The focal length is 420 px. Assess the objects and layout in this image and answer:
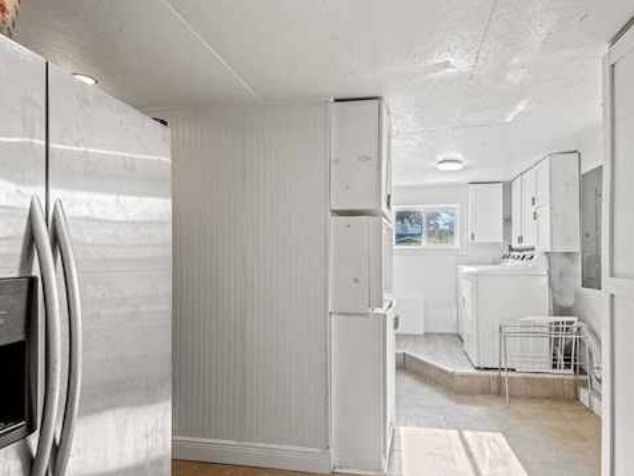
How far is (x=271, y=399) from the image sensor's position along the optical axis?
2418mm

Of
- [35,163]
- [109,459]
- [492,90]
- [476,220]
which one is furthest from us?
[476,220]

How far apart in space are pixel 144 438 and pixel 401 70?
180cm

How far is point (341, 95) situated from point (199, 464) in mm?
2256

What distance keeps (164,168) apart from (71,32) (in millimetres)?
835

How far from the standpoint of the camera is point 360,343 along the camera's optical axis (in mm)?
2354

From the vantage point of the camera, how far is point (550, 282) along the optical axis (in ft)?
13.2

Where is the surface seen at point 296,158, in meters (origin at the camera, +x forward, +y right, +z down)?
(2.44, -0.11, -0.45)

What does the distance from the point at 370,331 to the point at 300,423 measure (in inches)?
25.9

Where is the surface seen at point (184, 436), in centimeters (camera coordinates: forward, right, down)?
(254, -79, 119)

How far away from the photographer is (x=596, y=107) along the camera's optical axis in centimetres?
249

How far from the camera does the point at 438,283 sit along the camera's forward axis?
222 inches

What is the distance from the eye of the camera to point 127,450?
115cm

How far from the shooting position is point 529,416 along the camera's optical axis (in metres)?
3.06

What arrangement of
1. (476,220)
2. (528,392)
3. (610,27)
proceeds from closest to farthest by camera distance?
(610,27) < (528,392) < (476,220)

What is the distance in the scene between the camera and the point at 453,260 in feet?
18.5

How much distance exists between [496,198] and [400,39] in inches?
153

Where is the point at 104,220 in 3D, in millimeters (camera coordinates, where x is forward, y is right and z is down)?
(1100, -531, -42)

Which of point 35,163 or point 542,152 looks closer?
point 35,163

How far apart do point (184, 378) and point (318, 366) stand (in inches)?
32.6

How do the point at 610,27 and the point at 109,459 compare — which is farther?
the point at 610,27

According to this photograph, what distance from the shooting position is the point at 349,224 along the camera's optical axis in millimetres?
2380

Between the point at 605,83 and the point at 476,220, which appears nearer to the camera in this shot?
the point at 605,83
